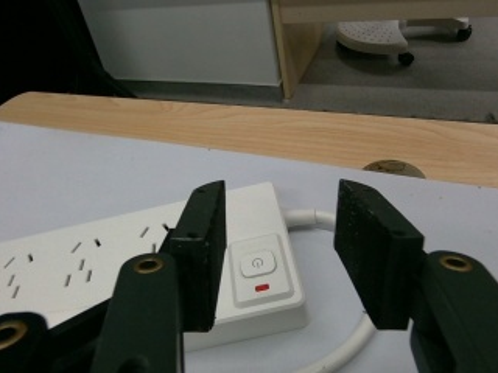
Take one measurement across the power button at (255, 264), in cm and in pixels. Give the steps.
Actual size ~ 1.8 cm
Edges: (240, 268), (275, 259)
Size in pixels = sqrt((275 - 240)**2 + (268 - 259)**2) = 36 px
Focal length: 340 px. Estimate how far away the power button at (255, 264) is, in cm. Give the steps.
Depth = focal length * actual size / size in pixels = 340 * 1.8 / 36 = 17.0 cm
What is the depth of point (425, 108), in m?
1.293
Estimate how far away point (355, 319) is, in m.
0.170
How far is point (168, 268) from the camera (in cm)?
6.9
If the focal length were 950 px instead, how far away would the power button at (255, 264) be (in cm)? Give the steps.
Depth = focal length * actual size / size in pixels = 950 * 1.8 / 36 = 47.5 cm
